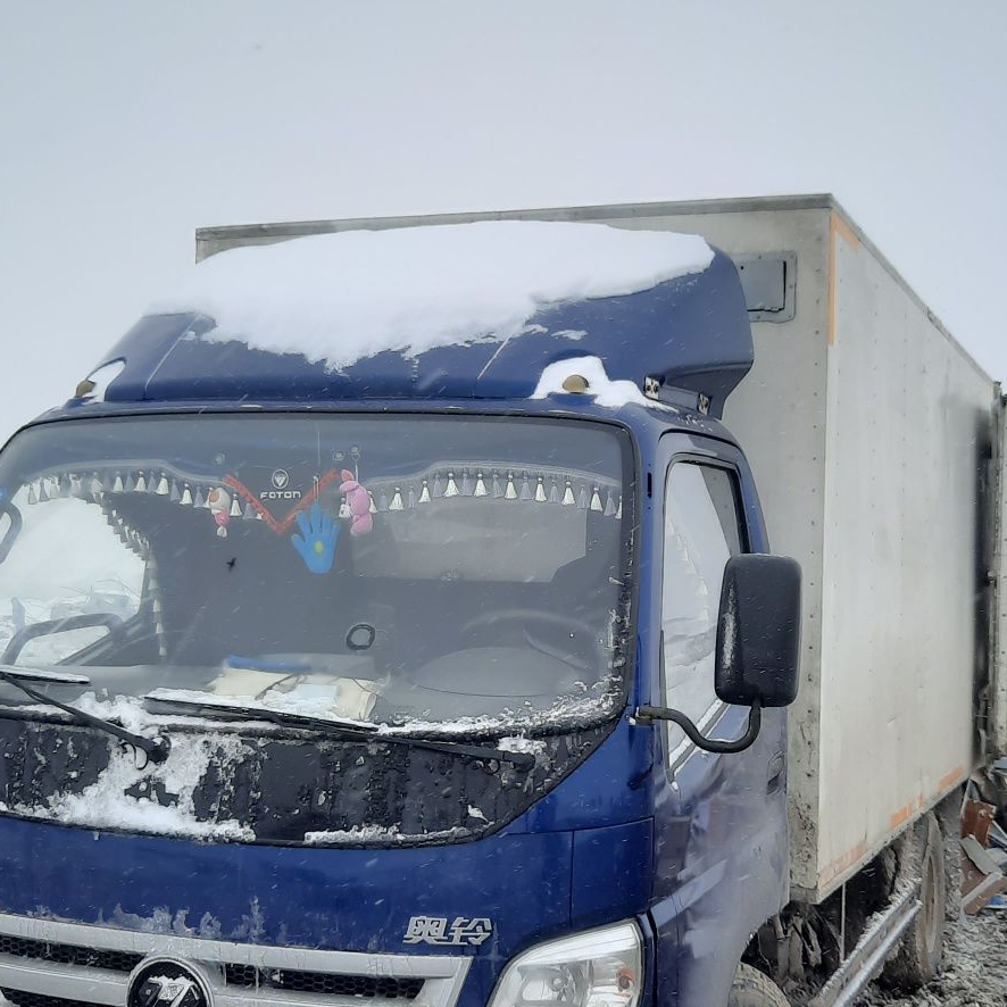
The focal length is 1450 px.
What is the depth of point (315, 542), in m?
3.365
